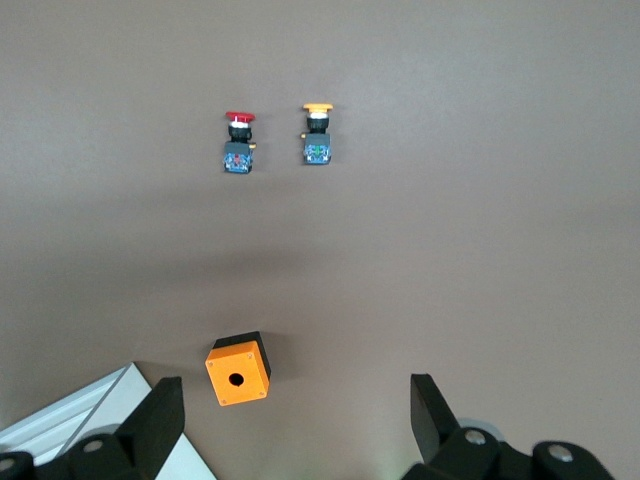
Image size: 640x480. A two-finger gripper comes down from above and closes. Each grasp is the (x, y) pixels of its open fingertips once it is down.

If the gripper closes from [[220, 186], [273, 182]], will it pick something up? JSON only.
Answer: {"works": false, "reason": "misses"}

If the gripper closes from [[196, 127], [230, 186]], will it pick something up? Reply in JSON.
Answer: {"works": false, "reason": "slips"}

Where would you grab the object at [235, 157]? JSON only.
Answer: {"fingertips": [[221, 140], [263, 145]]}

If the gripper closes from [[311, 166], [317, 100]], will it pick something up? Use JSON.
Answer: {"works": true}

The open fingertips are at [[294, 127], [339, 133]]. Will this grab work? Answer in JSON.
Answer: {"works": true}

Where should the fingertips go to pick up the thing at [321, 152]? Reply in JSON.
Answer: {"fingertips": [[295, 133], [337, 135]]}

